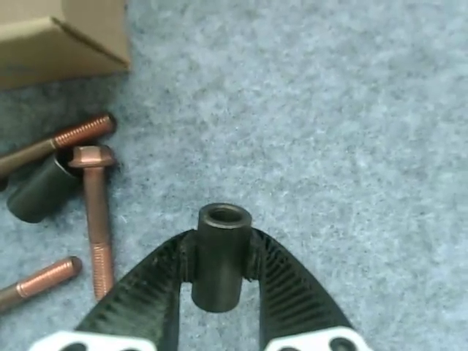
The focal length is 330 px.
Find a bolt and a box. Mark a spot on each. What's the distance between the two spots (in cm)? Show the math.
Bolt: at (91, 159), depth ≈ 14.7 cm
Box: at (53, 39), depth ≈ 11.1 cm
Offset in the image plane ≈ 3.8 cm
Depth offset = 14.7 − 11.1 = 3.6 cm
Straight-line distance = √(offset in the image plane² + depth offset²) = √(3.8² + 3.6²) = 5.2 cm
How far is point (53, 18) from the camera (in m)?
0.105
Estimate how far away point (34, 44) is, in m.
0.112
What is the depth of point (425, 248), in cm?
14.6
